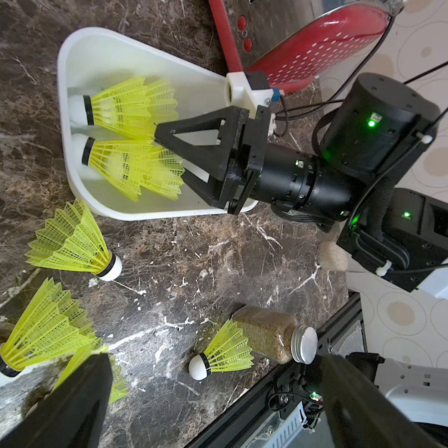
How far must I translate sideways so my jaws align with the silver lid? right: 11.1 centimeters
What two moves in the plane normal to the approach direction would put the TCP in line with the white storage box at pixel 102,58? left: 10.8 centimeters, up: 11.2 centimeters
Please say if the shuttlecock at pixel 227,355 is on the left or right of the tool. right
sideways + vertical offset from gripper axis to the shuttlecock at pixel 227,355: right: 1.6 centimeters, down: 19.9 centimeters
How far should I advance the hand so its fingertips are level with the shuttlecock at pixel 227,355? 15.3 centimeters
